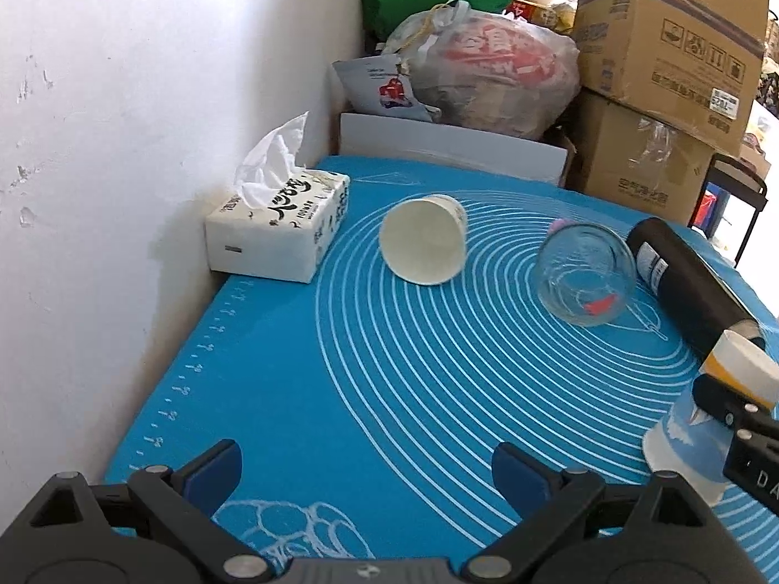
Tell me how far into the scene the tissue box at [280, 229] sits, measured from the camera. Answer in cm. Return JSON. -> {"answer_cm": 29.1}
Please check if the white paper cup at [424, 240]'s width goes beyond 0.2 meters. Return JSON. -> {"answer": false}
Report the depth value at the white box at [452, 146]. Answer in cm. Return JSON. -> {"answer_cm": 57.9}
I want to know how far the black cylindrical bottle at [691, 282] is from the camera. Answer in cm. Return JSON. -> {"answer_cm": 29.3}
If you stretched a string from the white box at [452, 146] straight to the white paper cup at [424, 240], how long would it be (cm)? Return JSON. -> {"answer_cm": 36.3}
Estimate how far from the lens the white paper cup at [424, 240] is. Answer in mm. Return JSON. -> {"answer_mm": 309}
